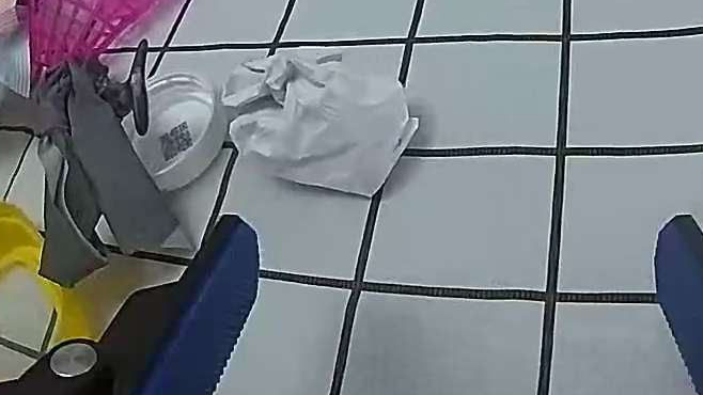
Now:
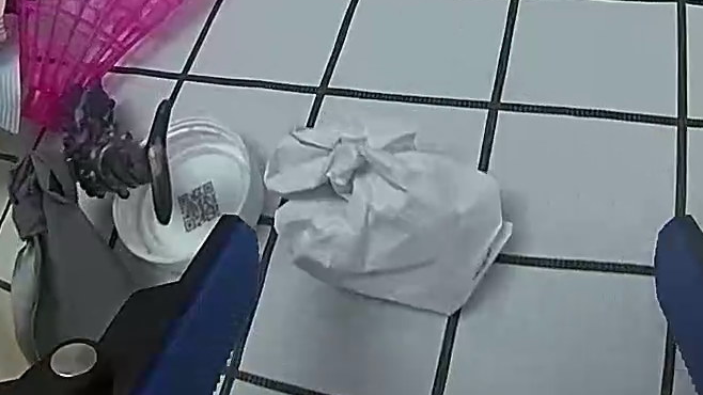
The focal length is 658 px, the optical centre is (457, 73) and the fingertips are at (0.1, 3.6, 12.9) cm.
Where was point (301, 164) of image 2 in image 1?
[250, 85]
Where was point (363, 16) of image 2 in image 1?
out of view
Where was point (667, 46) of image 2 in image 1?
out of view
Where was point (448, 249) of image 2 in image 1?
[364, 132]
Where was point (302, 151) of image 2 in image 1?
[252, 76]
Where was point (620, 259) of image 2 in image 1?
[510, 143]
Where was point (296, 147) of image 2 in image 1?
[247, 74]
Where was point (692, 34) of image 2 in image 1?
out of view
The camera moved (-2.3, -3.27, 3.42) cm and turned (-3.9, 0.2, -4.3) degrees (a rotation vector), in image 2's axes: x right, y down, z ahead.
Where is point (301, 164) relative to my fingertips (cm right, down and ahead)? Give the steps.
Match in image 1: (250, 85)
Lens distortion: small
Corrected for the turn = (250, 85) rotated by (3.9, -0.2, 4.3) degrees = (248, 25)
Shift in y = 25 - 164 = -139 px
Pixels from centre = 25 - 73 = -48 px
Depth = (focal length * move down - pixels from centre * move ahead) / shift = (658 * (-3.27) - (-48) * 3.42) / (-139) = (-2151.66 - (-164.16)) / (-139) = -1987.5 / (-139) = 14.3 cm
Right of the camera = (x - centre x) * depth / focal length = (301 - 457) * 14.3 / 658 = -3.4 cm
Down from the camera = (y - centre y) * depth / focal length = (164 - 73) * 14.3 / 658 = 2.0 cm
From the fingertips = (right, down, depth) - fingertips = (-3.4, 2.0, 14.3) - (0.1, 3.6, 12.9) = (-3.5, -1.6, 1.4) cm
Between the fingers? no
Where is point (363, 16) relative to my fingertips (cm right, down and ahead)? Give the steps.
Match in image 1: out of view, so can't triangulate
Estimated depth: about 18.9 cm
Right of the camera = (x - centre x) * depth / focal length = (363 - 457) * 18.9 / 658 = -2.7 cm
Down from the camera = (y - centre y) * depth / focal length = (16 - 73) * 18.9 / 658 = -1.6 cm
From the fingertips = (right, down, depth) - fingertips = (-2.7, -1.6, 18.9) - (0.1, 3.6, 12.9) = (-2.8, -5.2, 6.0) cm
Between the fingers? no
